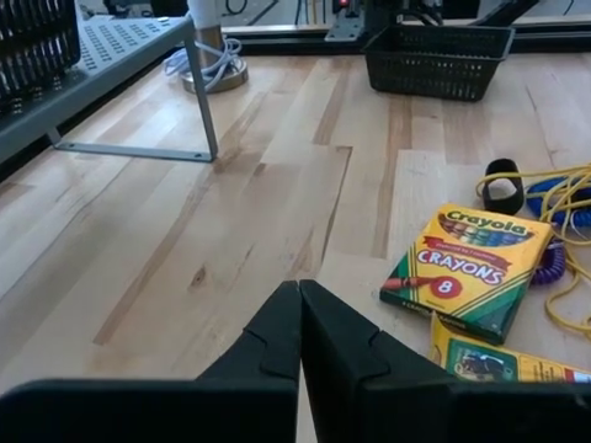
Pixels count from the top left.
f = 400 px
Q1. How much distance separates the camera from the surface at <110, 137> (centimeters)?
A1. 47.9

Q2. What distance is the surface at <509, 67> from the camera at (centimeters)?
A2. 54.9

Q3. Estimate how far from the lens the surface at <15, 319> is. Report lengths in centimeters.
A3. 26.7

Q4. I need to know: is the surface at <381, 292> over 10 cm from the camera? Answer yes or no.
A4. yes

Q5. which is deeper the surface at <176, 398> or the surface at <92, 62>
A5. surface at <92, 62>

Q6. How far is the surface at <15, 319> to the surface at <381, 292> (centimeters)?
A6. 25.6

Q7. If I'm looking through this camera, how far away is the surface at <480, 219> (centimeters)?
A7. 28.3

Q8. How distant is the surface at <92, 62> from the surface at <110, 137> (centimeters)?
A8. 22.9

